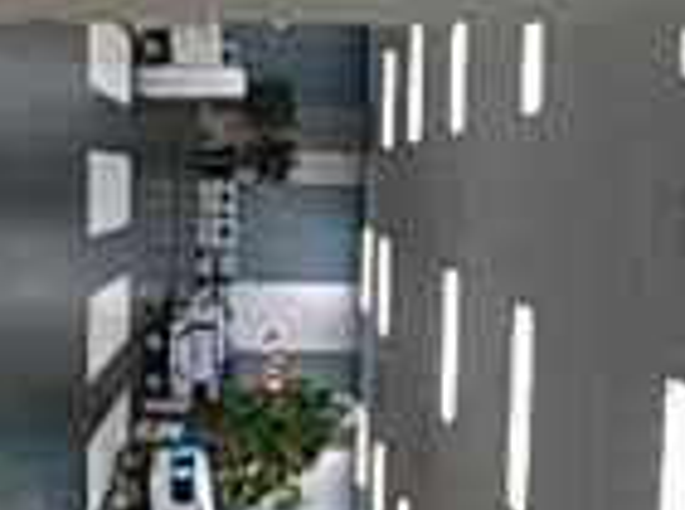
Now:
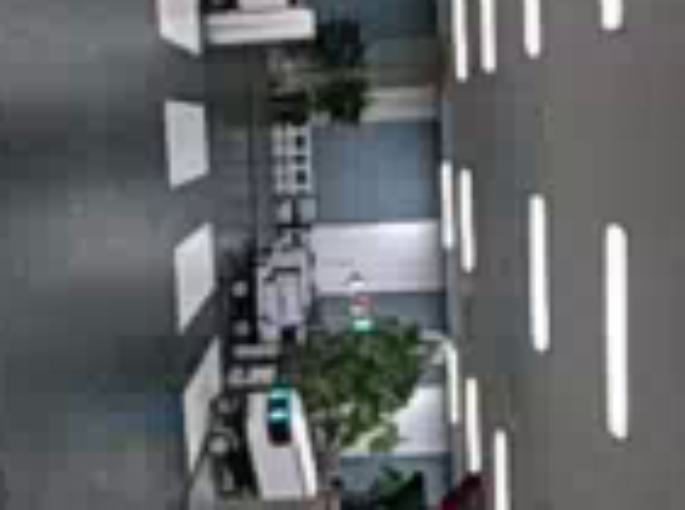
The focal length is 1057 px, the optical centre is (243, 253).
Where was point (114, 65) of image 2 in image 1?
[38, 112]
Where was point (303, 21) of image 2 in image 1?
[235, 81]
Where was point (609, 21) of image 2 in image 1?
[529, 108]
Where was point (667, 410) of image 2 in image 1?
[565, 491]
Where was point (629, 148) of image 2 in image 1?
[542, 230]
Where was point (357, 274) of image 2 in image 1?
[273, 332]
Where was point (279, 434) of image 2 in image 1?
[182, 492]
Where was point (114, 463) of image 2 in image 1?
out of view
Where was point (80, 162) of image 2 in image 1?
out of view
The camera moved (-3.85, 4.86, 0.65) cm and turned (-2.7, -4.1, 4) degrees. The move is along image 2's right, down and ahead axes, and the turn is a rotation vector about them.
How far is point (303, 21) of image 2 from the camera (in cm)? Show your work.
Match in image 1: (235, 81)
Lens distortion: small
Corrected for the turn = (235, 81) rotated by (2.7, 4.1, -4) degrees = (297, 27)
Shift in x = 297 - 303 = -6 px, too small to triangulate
Estimated depth ≈ 911.0 cm
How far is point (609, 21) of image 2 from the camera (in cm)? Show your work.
Match in image 1: (529, 108)
Lens distortion: small
Corrected for the turn = (529, 108) rotated by (2.7, 4.1, -4) degrees = (602, 30)
Shift in y = 30 - 21 = 9 px, too small to triangulate
Estimated depth ≈ 618.0 cm
